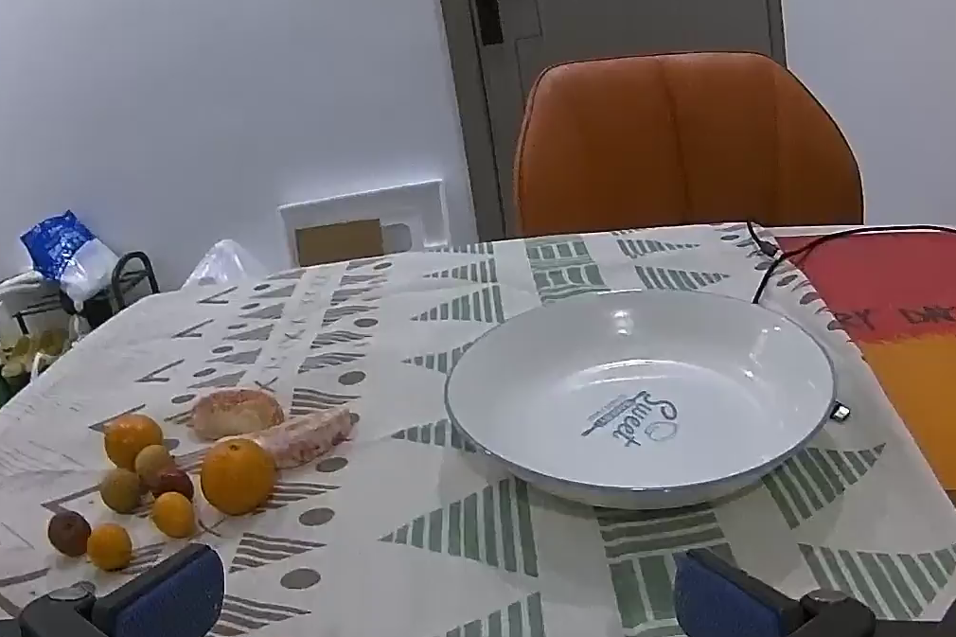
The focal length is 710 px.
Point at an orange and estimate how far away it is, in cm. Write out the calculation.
Position in the image: (238, 473)
Opposite edges: (238, 438), (238, 514)
Apparent size = 514 - 438 = 76 px
Physical size ≈ 4.0 cm
Distance = focal length · physical size / apparent size = 710 · 4.0 / 76 = 37.4 cm
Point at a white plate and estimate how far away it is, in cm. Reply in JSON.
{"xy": [627, 400], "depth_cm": 39.5}
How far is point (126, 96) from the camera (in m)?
1.779
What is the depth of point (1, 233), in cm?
200.7
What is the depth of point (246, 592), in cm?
30.9
